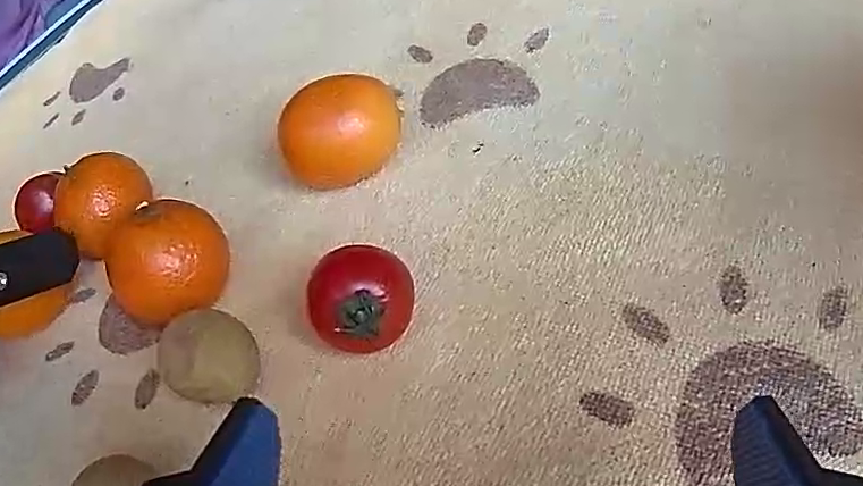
Prompt: Quick check: is the orange @ (x=339, y=124) narrow enough for fingers that open to 0.7 inches?
1) Yes 2) No
Response: 2

Prompt: What 3D move in camera directions (left/right, up/down, forward/back) takes the orange @ (x=339, y=124) to the position of the red tomato @ (x=358, y=293)?
1) right: 0.6 inches, down: 1.9 inches and back: 1.7 inches 2) right: 0.6 inches, up: 1.9 inches and back: 1.7 inches
Response: 1

Prompt: If the fingers spread to 2 inches, is the red tomato @ (x=358, y=293) too wide for them?
1) No 2) Yes
Response: 1

